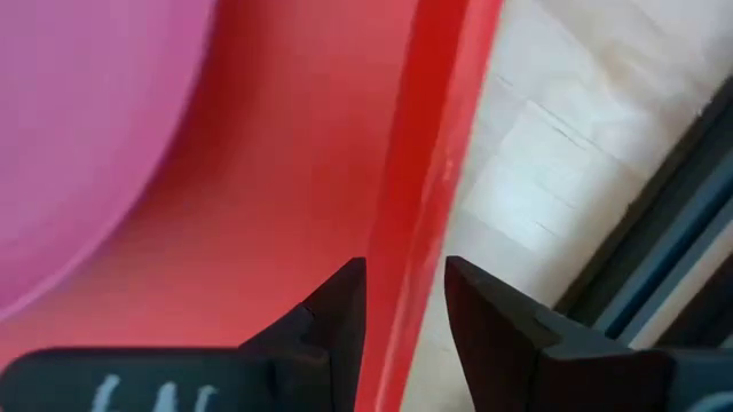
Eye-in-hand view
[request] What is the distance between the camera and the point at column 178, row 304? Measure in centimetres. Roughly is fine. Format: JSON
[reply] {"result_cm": 14}
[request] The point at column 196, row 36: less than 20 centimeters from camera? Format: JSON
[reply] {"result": true}
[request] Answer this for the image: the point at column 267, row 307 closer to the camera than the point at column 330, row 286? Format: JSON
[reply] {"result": false}
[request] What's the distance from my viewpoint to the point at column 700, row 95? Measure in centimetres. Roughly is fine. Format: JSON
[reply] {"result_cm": 13}
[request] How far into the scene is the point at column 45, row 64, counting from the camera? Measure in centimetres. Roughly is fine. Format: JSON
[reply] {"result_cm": 12}
